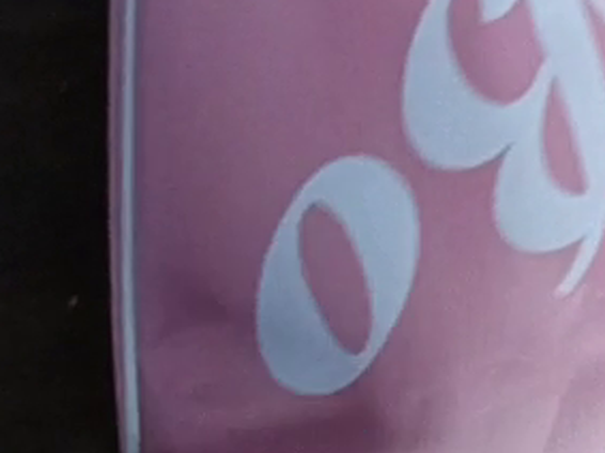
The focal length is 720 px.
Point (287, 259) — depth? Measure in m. 0.119 metres
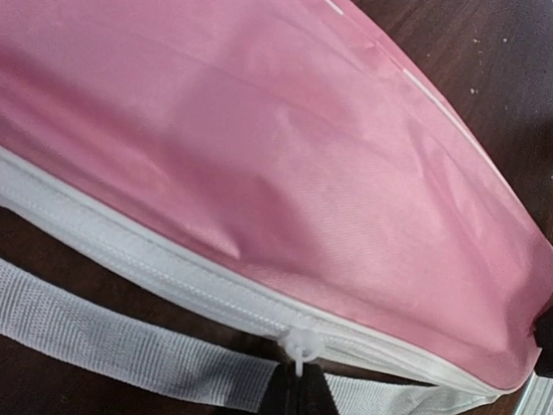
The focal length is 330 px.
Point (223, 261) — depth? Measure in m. 0.091 metres
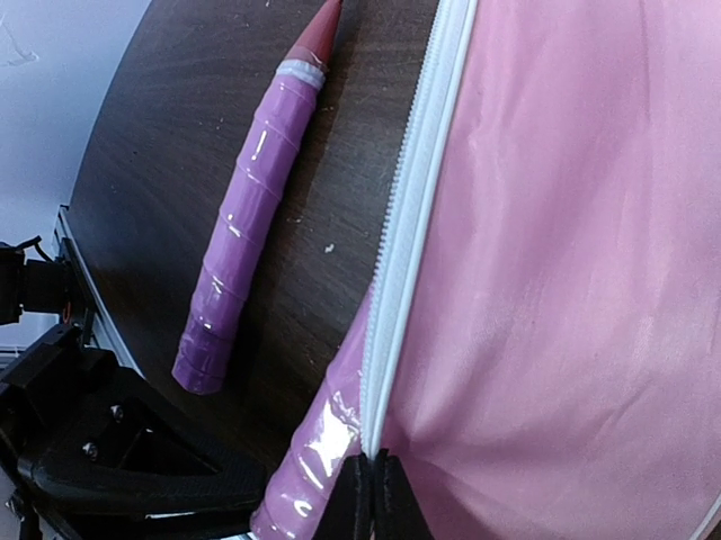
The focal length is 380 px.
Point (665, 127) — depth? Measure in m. 0.078 metres
